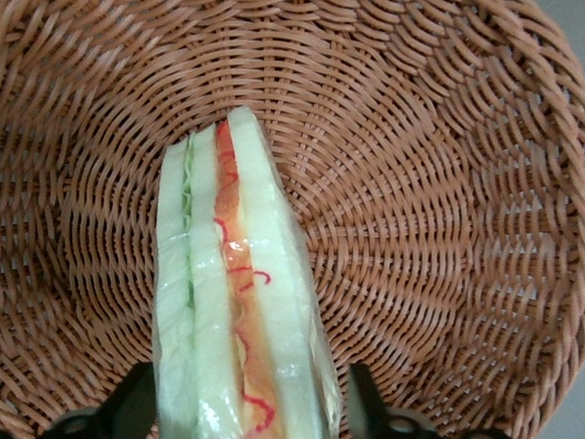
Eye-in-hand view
Estimate the camera's range to point x=529, y=233. Answer in centimeters.
Answer: 19 centimeters
camera to the basket seen at x=459, y=192 distance pls
Answer in centimeters.
Answer: 21 centimeters
Compared with the sandwich seen at x=244, y=324, is point x=155, y=436 closer to the camera?
Answer: no
Point x=97, y=346 and the sandwich seen at x=244, y=324: distance? Answer in centimeters.
Answer: 14 centimeters
please estimate depth for point x=496, y=389
Answer in centimeters.
Answer: 20 centimeters
is point x=459, y=310 further away than 10 centimeters from cam
Answer: yes
i need the depth for point x=367, y=57
Answer in centimeters.
Answer: 21 centimeters
What's the length of the vector from point x=367, y=57 to point x=496, y=389? Answer in centimeters.
Answer: 17 centimeters
